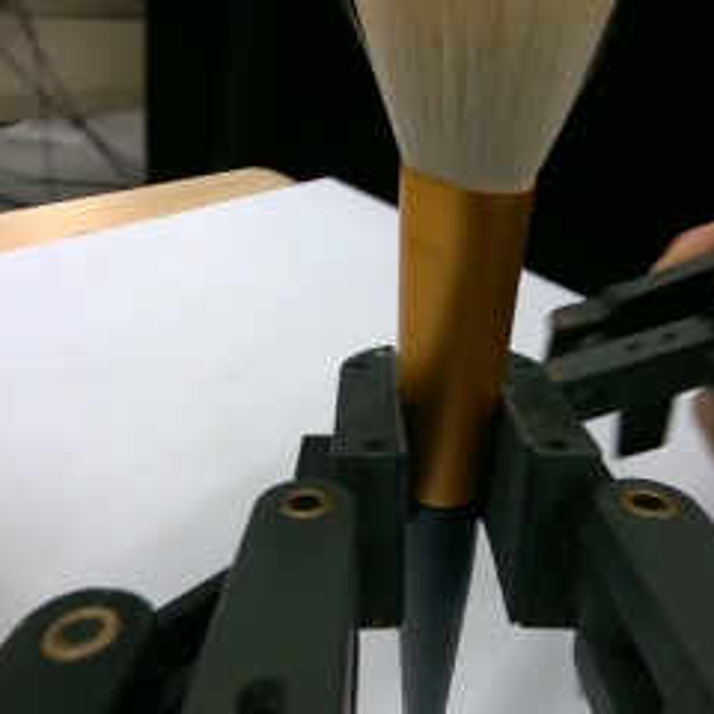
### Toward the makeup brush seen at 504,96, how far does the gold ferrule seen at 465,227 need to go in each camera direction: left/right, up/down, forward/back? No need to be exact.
right: 3 mm, up: 12 mm, back: 9 mm

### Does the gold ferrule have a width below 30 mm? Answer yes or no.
yes

